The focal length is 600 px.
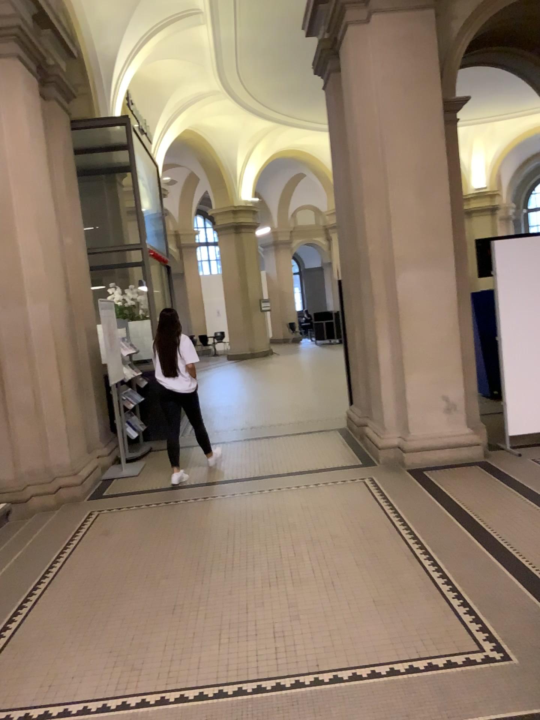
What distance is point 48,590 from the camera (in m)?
3.59

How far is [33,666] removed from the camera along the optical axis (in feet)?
9.20

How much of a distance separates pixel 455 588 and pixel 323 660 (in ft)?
2.90

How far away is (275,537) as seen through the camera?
4035 millimetres

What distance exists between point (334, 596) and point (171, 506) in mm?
2066

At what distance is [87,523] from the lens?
4.71 meters

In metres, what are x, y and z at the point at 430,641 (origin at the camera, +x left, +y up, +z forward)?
(-0.71, -1.26, 2.68)

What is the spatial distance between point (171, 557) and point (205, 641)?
1081mm

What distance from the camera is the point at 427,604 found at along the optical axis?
2980mm

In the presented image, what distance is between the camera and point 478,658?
2516 mm

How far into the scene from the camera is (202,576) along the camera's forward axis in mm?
3562

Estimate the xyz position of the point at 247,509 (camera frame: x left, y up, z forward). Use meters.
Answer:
(0.18, -1.16, 4.62)

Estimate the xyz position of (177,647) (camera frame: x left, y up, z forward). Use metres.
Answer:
(0.44, -1.37, 2.84)

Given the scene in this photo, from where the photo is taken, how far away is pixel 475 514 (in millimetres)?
4039

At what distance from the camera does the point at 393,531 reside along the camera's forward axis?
393 centimetres
